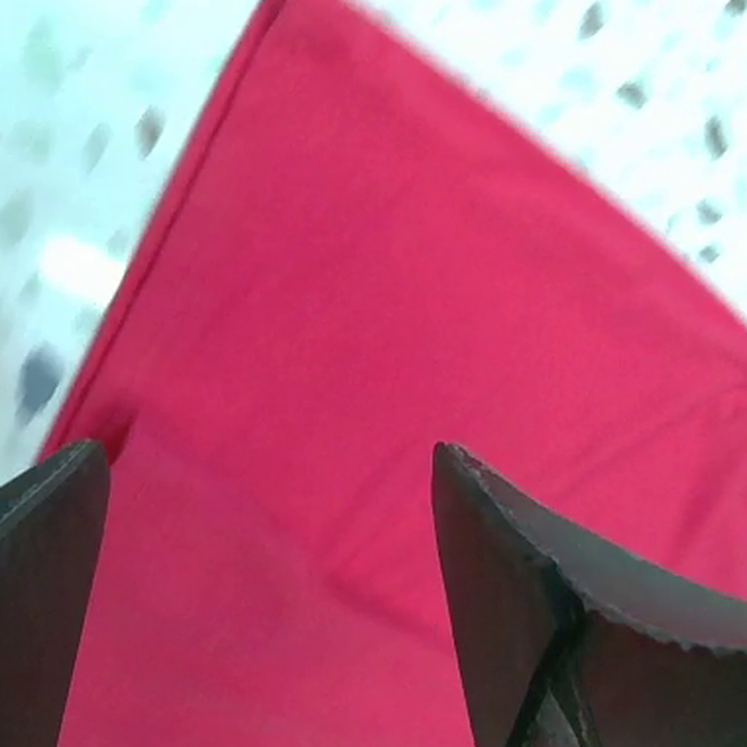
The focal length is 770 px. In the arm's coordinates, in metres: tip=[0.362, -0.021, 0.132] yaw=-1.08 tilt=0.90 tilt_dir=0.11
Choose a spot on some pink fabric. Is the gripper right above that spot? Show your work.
Pink fabric: at (368, 280)
Going straight down, the gripper lands at: (128, 393)
Gap right in the image ~ 0.091 m
Gap up in the image ~ 0.040 m
Image right, in the arm's axes = (cos(yaw), sin(yaw)) = (cos(-1.08), sin(-1.08)) = (0.471, -0.882)
Image up, in the arm's axes = (-sin(yaw), cos(yaw)) = (0.882, 0.471)
Move = gap right * image right + gap up * image up = 0.091 * (0.471, -0.882) + 0.040 * (0.882, 0.471) = (0.078, -0.061) m
Goal = tip + move = (0.362, -0.021) + (0.078, -0.061) = (0.440, -0.082) m
Distance to move = sqrt(0.078**2 + (-0.061)**2) = 0.099 m
Lined up (within 0.02 m)? 0.099 >= 0.02, so no
